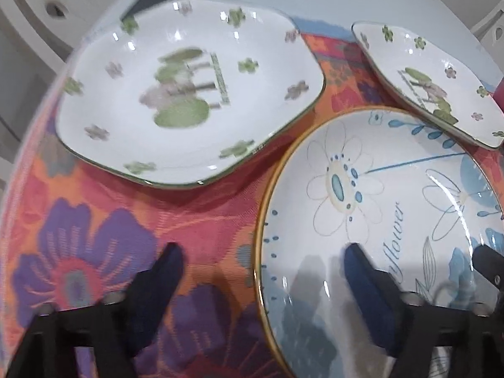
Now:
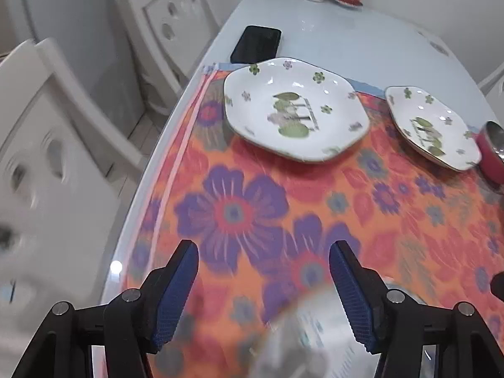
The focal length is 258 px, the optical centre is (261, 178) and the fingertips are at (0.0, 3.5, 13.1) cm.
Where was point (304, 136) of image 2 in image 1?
[199, 123]
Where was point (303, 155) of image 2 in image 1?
[180, 171]
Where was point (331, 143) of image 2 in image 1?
[246, 131]
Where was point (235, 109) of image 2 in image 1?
[85, 99]
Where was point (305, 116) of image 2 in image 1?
[207, 84]
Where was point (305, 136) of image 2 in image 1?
[201, 122]
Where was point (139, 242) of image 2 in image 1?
out of view
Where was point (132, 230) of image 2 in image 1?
out of view
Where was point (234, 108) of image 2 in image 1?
[84, 96]
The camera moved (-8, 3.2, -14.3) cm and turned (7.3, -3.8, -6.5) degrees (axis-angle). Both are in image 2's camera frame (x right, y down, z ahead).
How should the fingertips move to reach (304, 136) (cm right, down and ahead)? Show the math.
Same point in image 1: (199, 123)
Lens distortion: small
Without the rotation = (199, 123) rotated by (-7.3, 3.8, 6.5) degrees = (222, 152)
Parallax in x = 222 - 304 = -82 px
Pixels from centre = 222 - 261 = -39 px
Depth = (focal length * move right - pixels from centre * move ahead) / parallax = (258 * (-8) - (-39) * (-14.3)) / (-82) = (-2064 - 557.7) / (-82) = -2621.7 / (-82) = 32.0 cm
Right of the camera = (x - centre x) * depth / focal length = (304 - 261) * 32.0 / 258 = 5.3 cm
Down from the camera = (y - centre y) * depth / focal length = (136 - 178) * 32.0 / 258 = -5.2 cm
Offset = (right, down, depth) - fingertips = (5.3, -5.2, 32.0) - (0.0, 3.5, 13.1) = (5.3, -8.7, 18.9) cm
Would the fingertips close on that exact spot? no
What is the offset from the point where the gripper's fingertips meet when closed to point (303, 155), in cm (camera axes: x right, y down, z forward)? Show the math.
Same point in image 1: (180, 171)
Lens distortion: small
Without the rotation = (180, 171) rotated by (-7.3, 3.8, 6.5) degrees = (198, 196)
Parallax in x = 198 - 303 = -105 px
Pixels from centre = 198 - 261 = -63 px
Depth = (focal length * move right - pixels from centre * move ahead) / parallax = (258 * (-8) - (-63) * (-14.3)) / (-105) = (-2064 - 900.9) / (-105) = -2964.9 / (-105) = 28.2 cm
Right of the camera = (x - centre x) * depth / focal length = (303 - 261) * 28.2 / 258 = 4.6 cm
Down from the camera = (y - centre y) * depth / focal length = (155 - 178) * 28.2 / 258 = -2.5 cm
Offset = (right, down, depth) - fingertips = (4.6, -2.5, 28.2) - (0.0, 3.5, 13.1) = (4.6, -6.0, 15.1) cm
Would the fingertips close on that exact spot? no
